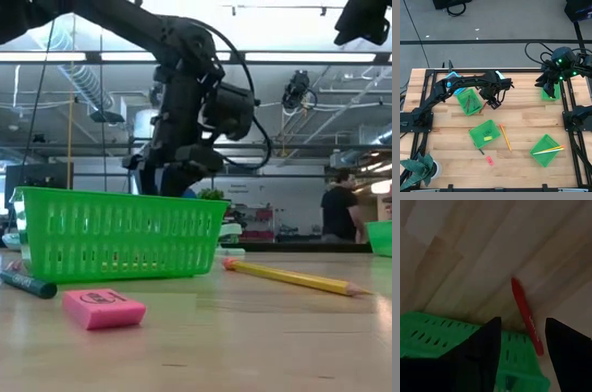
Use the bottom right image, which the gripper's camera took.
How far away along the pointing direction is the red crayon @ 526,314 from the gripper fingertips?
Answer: 45 millimeters
